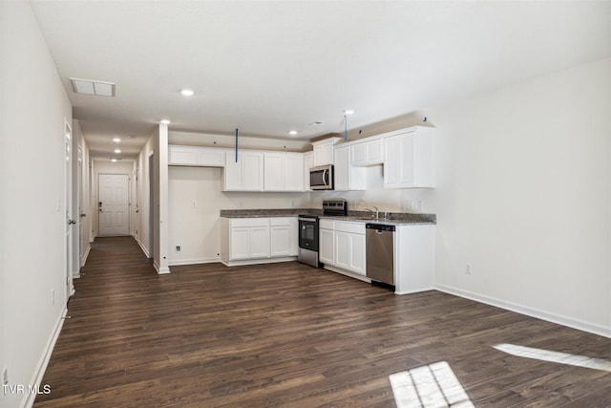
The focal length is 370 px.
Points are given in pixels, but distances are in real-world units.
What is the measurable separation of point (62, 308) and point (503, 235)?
4699mm

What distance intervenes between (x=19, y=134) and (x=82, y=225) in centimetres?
553

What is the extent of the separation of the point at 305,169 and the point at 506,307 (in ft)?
14.7

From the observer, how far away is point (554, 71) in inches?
143

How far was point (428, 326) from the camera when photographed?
11.6ft

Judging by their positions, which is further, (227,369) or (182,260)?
(182,260)

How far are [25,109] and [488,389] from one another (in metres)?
3.33

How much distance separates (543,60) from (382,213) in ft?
10.2

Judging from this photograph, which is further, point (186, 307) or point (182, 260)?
point (182, 260)

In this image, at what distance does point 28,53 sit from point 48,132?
0.87 m

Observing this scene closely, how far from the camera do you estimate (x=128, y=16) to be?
2.56 meters

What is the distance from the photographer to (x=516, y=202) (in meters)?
4.02

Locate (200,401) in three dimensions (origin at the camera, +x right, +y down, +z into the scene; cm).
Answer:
(-62, 116, 221)

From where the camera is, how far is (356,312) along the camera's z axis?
156 inches

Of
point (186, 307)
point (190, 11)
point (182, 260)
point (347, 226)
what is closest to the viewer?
point (190, 11)

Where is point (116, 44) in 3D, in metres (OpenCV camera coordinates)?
(-1.51, -1.28, 3.00)

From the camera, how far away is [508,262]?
4.10 m

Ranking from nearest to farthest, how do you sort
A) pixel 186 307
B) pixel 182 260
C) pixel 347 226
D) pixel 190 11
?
pixel 190 11
pixel 186 307
pixel 347 226
pixel 182 260

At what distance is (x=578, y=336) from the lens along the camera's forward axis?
3270 mm

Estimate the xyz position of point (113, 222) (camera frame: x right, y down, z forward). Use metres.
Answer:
(-6.36, 0.60, 12.40)

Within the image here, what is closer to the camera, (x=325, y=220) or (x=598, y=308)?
(x=598, y=308)

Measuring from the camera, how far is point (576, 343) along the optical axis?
10.2 ft

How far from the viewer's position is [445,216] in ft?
15.9
